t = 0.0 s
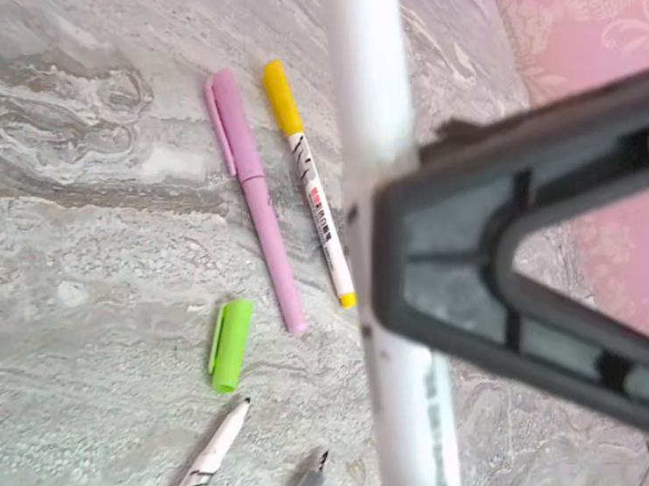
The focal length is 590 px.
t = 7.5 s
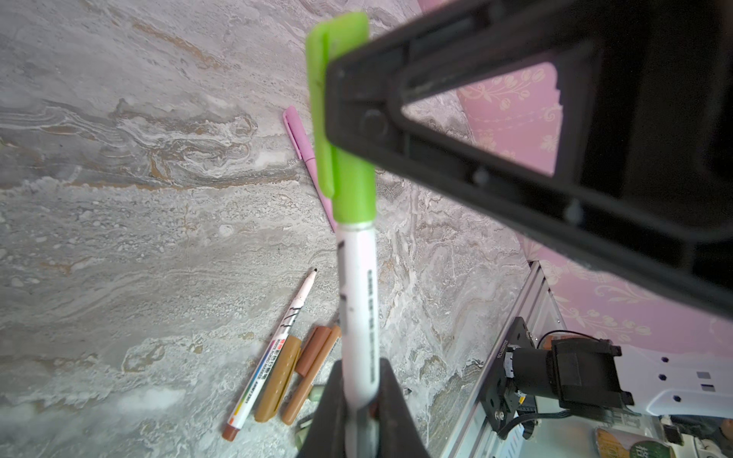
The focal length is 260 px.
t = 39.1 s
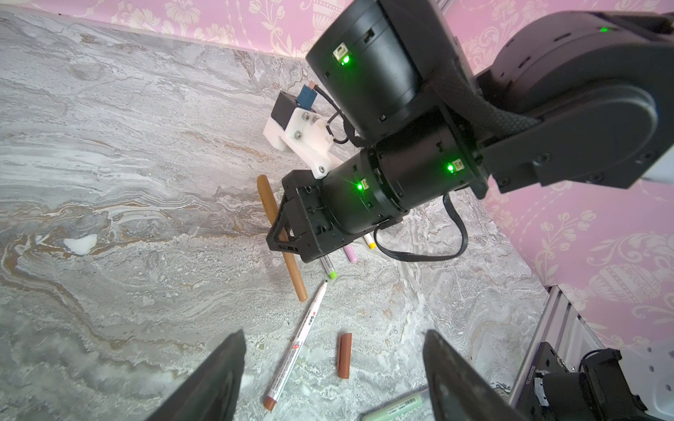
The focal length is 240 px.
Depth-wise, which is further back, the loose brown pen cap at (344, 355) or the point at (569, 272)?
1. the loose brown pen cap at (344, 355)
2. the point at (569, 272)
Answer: 2. the point at (569, 272)
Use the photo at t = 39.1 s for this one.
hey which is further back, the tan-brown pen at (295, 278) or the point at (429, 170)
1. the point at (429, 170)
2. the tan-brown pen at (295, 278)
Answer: 2. the tan-brown pen at (295, 278)
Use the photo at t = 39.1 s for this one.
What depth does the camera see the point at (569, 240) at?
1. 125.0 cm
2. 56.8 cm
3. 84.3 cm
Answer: 2. 56.8 cm
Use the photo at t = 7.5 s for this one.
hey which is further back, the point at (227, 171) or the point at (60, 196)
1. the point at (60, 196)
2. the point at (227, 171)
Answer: 2. the point at (227, 171)
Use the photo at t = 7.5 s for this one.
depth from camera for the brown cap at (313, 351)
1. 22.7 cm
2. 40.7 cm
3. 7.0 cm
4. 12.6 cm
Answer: 1. 22.7 cm
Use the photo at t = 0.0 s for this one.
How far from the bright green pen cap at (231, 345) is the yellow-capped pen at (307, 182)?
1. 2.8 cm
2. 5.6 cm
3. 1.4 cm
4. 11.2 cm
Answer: 4. 11.2 cm
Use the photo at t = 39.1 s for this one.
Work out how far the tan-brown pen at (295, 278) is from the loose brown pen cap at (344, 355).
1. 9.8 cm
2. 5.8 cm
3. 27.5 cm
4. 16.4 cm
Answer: 1. 9.8 cm
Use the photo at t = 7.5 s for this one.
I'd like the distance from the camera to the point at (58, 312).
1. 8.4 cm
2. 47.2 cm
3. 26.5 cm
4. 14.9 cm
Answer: 4. 14.9 cm
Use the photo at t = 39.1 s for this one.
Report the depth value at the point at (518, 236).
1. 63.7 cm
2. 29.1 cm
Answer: 1. 63.7 cm
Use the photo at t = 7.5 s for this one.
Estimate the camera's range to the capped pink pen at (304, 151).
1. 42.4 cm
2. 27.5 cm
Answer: 2. 27.5 cm
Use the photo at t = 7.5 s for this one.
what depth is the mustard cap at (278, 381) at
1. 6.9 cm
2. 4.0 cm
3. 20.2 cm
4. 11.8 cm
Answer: 3. 20.2 cm
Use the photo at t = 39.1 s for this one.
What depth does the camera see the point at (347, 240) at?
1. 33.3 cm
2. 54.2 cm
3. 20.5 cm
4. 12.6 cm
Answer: 3. 20.5 cm
